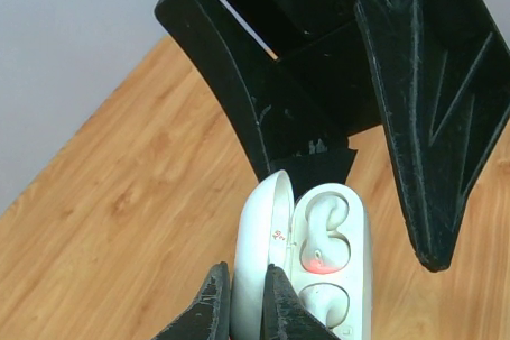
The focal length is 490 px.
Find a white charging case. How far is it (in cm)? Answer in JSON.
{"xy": [274, 221], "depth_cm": 14.3}
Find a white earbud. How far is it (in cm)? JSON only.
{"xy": [326, 251], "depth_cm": 14.9}
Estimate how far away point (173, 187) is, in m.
0.626
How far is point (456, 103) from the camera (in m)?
0.163
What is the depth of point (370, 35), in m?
0.144
